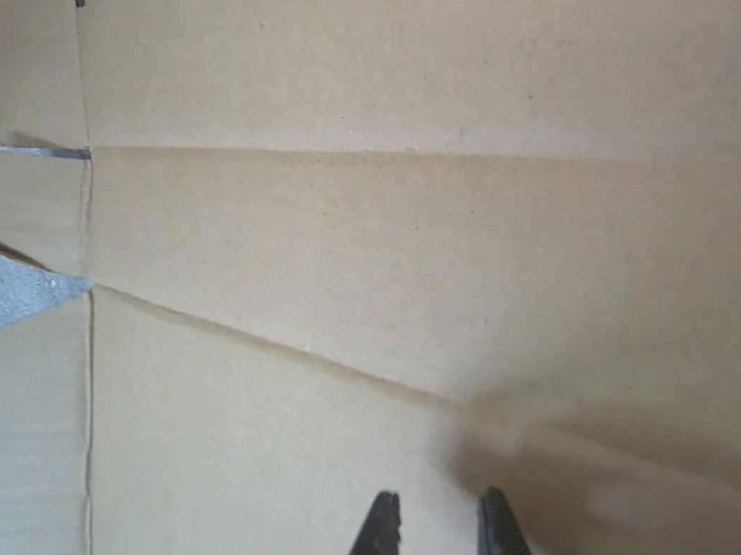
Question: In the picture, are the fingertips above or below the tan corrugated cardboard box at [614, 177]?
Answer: below

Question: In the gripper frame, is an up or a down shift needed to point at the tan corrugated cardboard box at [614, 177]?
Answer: up

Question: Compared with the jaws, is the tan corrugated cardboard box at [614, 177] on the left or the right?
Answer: right

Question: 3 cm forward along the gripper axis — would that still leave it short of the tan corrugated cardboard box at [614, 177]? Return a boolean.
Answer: false

